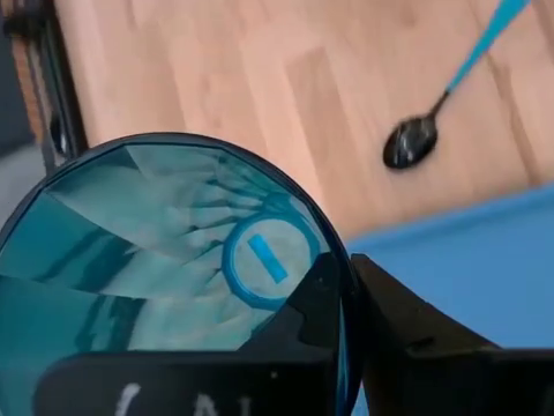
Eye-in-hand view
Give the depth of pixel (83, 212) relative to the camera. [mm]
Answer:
133 millimeters
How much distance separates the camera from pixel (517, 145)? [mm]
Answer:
319 millimeters
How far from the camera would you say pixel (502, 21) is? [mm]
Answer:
323 millimeters
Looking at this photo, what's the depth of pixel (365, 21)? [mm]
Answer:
376 millimeters
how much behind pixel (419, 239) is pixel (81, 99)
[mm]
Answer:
192 millimeters
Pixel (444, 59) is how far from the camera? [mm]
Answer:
344 millimeters
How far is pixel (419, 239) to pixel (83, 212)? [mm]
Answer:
301 millimeters
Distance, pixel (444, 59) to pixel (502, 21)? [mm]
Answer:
57 millimeters
